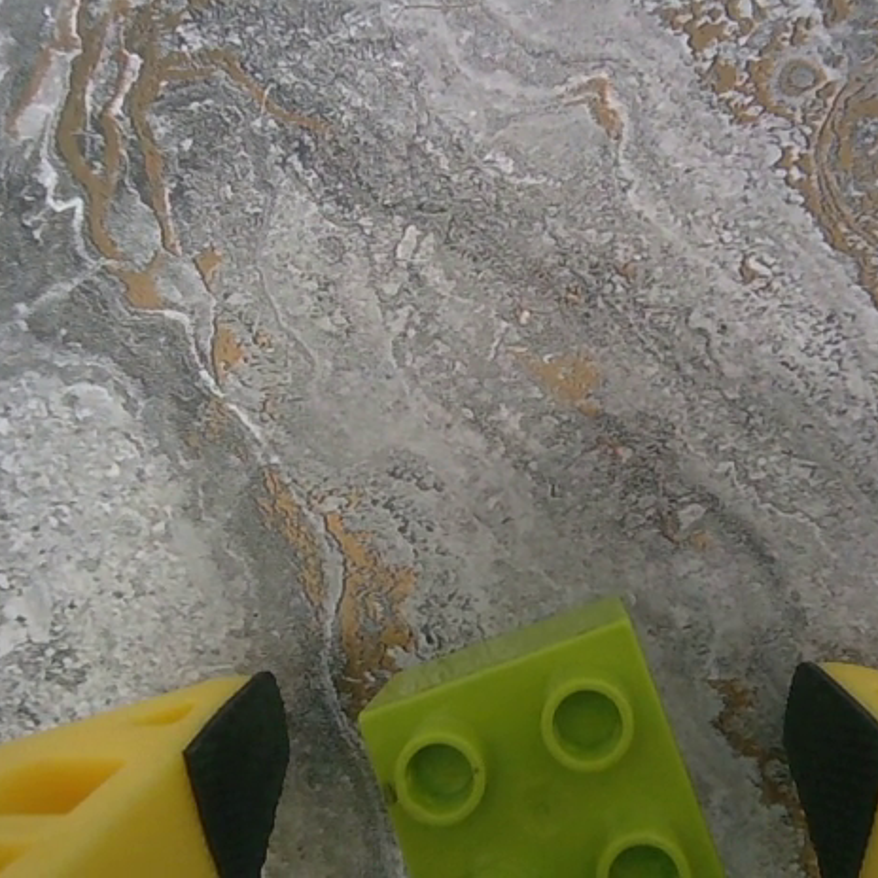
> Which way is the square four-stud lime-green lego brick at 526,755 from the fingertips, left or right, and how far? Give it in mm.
Left: 1 mm.
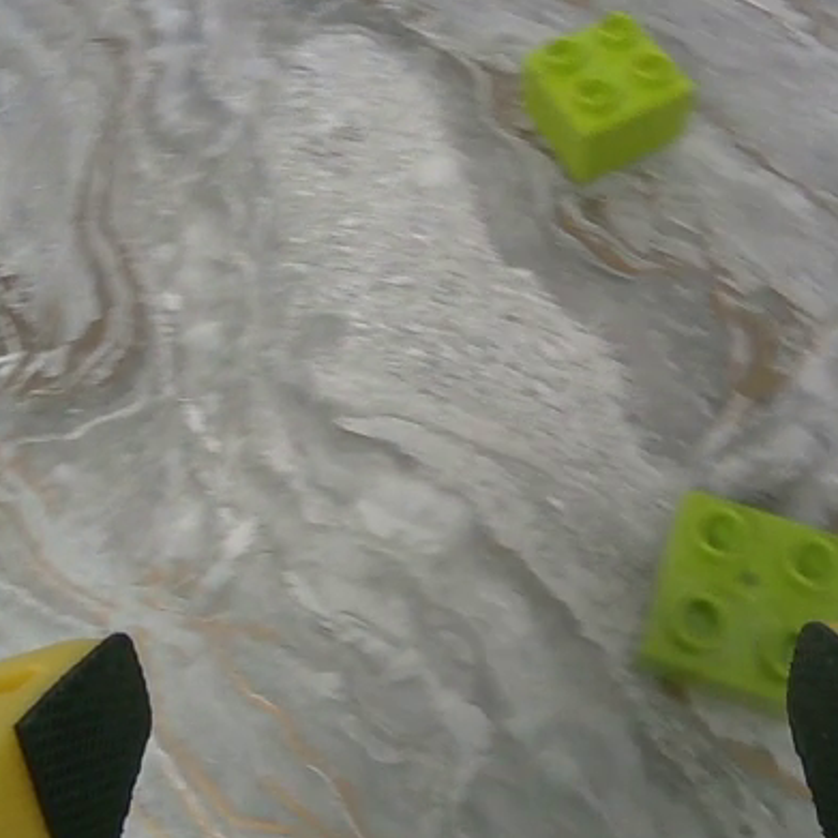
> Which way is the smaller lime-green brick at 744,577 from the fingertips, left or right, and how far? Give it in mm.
Right: 50 mm.
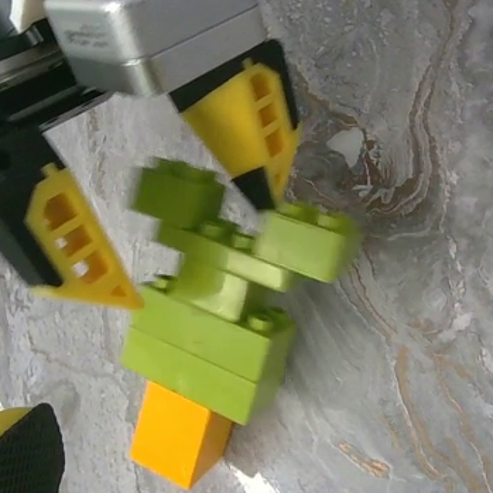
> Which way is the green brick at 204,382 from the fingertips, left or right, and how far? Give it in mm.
Left: 30 mm.
